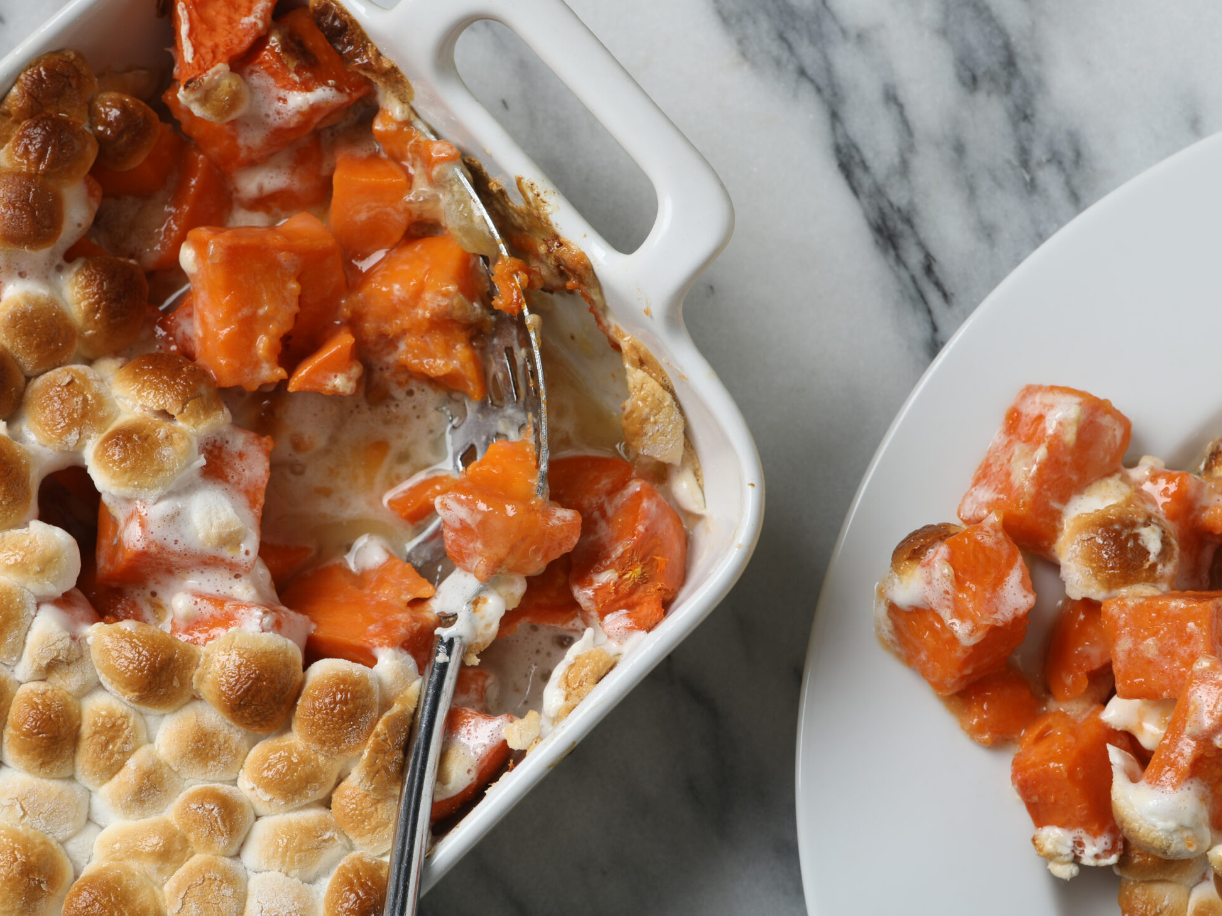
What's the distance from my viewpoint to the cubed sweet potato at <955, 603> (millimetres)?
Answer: Roughly 286 mm.
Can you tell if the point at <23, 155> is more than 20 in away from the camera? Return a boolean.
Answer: False
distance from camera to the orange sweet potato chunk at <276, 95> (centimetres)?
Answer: Roughly 29.5 cm.
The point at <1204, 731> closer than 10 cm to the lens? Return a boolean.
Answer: False
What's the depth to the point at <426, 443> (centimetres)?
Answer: Roughly 32.5 cm.
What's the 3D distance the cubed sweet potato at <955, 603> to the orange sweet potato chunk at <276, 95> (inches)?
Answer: Roughly 6.3 in.
